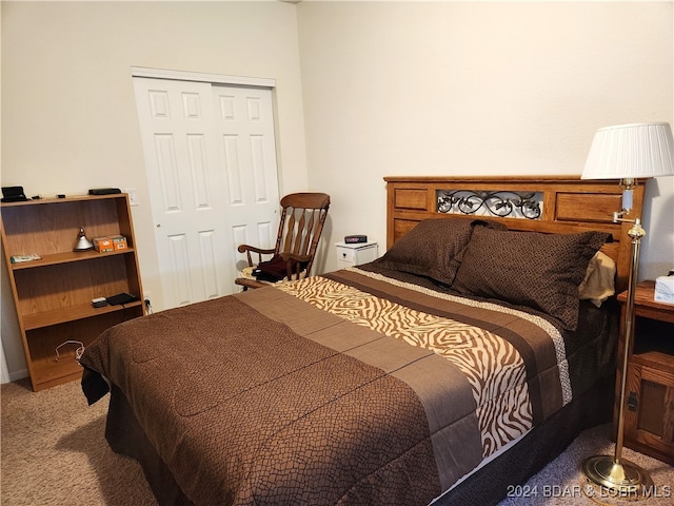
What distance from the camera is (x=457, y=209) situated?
108 inches

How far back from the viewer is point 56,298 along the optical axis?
9.43 ft

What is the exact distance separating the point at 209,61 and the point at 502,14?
2180mm

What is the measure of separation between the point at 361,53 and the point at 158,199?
1920mm

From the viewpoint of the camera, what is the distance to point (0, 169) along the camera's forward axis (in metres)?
2.61

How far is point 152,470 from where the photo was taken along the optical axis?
1.64 meters

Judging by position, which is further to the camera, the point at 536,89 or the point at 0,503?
the point at 536,89

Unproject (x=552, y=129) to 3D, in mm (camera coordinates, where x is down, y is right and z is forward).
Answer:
(-648, 1128, 2223)

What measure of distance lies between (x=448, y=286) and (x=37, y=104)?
9.09ft

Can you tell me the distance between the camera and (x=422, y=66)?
2801 millimetres

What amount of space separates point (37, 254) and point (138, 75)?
142cm

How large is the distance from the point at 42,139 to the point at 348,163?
214 cm

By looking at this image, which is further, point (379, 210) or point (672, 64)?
point (379, 210)

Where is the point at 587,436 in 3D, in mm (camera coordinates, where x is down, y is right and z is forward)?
(851, 1158, 1965)

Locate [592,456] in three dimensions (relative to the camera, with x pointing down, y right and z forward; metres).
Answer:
(0.87, 1.09, 1.81)

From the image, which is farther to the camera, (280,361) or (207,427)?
(280,361)

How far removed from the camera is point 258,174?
12.5ft

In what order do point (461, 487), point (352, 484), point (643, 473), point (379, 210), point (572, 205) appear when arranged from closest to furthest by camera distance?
point (352, 484)
point (461, 487)
point (643, 473)
point (572, 205)
point (379, 210)

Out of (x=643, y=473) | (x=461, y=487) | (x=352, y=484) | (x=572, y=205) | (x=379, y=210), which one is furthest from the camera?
(x=379, y=210)

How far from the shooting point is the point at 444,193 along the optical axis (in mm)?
2811

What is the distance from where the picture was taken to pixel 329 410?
1152 mm

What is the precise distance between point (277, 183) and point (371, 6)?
1643 millimetres

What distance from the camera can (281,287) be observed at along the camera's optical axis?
2.38 m
